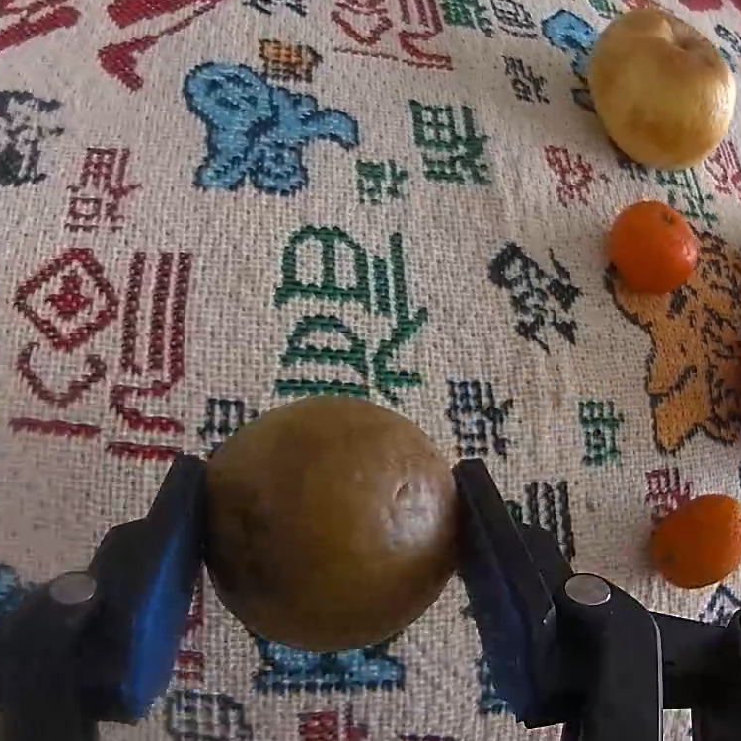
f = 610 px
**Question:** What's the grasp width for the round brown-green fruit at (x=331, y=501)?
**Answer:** 42 mm.

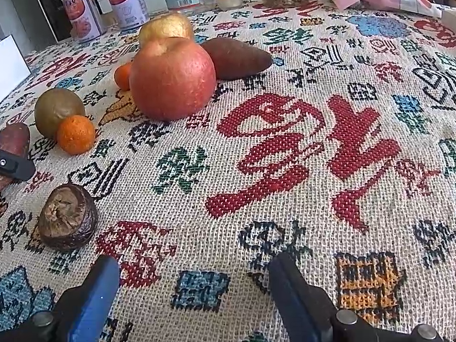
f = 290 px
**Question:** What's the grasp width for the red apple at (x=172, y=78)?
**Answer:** 64 mm.

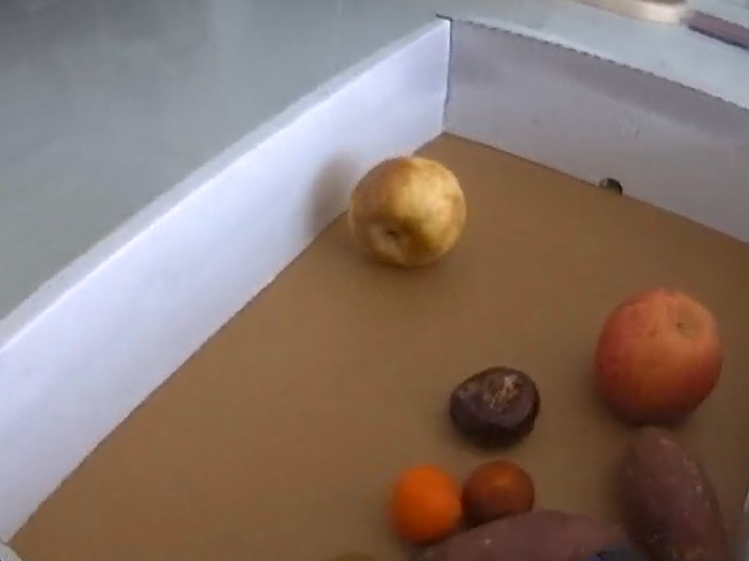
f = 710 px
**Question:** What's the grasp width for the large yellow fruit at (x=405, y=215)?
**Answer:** 68 mm.

